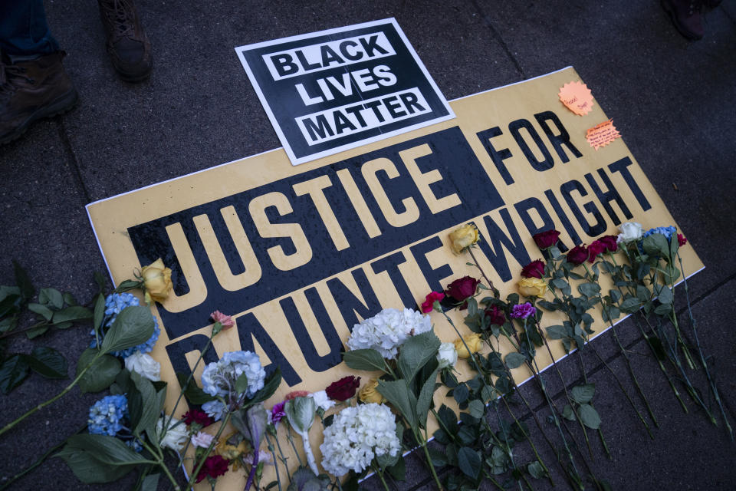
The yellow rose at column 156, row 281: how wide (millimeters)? 56 mm
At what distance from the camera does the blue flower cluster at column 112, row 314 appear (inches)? 43.0 in
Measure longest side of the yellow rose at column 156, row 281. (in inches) 3.4 in
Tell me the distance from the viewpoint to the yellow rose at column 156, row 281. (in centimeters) 112.3 cm
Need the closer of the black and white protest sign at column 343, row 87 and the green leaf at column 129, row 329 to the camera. The green leaf
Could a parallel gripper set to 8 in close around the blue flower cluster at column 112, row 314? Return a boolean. True
